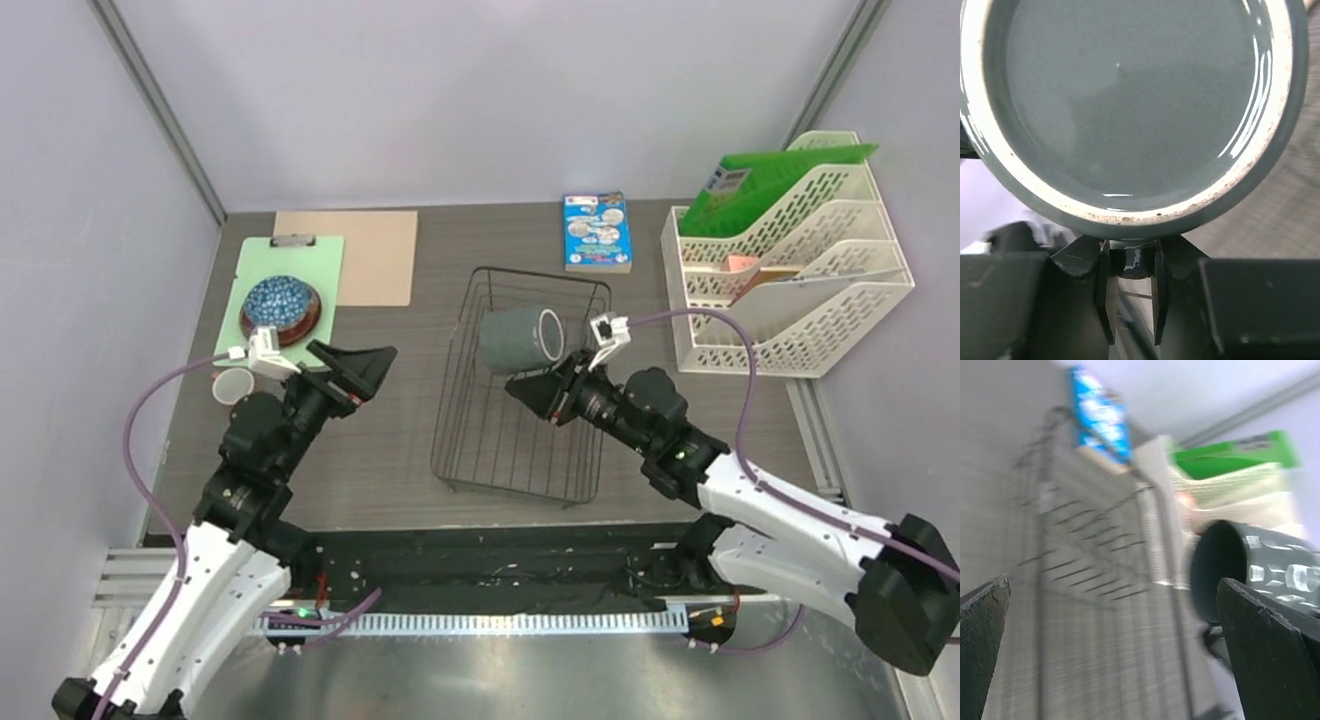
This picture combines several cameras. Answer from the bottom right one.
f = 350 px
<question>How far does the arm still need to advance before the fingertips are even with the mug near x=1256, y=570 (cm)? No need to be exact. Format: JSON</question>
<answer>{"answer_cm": 7}</answer>
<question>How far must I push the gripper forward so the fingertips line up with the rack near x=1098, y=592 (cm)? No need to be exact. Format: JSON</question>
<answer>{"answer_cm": 20}</answer>
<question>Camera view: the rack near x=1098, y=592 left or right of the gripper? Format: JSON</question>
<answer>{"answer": "left"}</answer>
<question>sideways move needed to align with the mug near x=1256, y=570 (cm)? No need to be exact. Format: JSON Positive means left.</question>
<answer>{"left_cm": -10}</answer>
